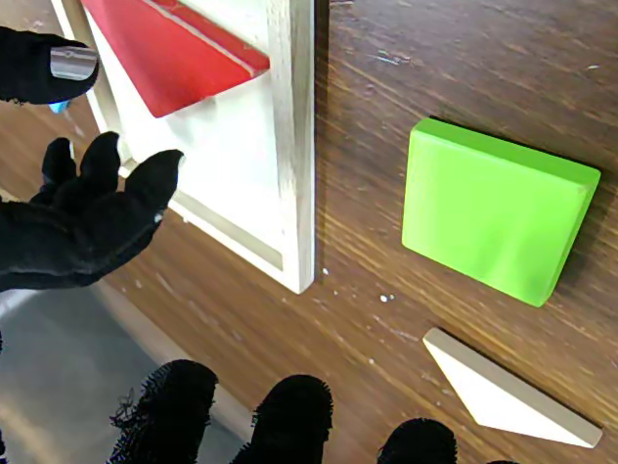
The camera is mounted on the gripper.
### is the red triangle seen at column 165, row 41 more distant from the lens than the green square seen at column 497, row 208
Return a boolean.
true

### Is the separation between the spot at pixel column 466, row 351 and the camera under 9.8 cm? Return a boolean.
false

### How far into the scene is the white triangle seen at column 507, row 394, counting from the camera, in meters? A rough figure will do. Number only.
0.22

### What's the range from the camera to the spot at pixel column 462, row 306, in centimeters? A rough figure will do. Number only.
22

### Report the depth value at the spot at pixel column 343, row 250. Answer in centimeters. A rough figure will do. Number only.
24

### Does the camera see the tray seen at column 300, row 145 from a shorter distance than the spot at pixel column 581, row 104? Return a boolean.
false

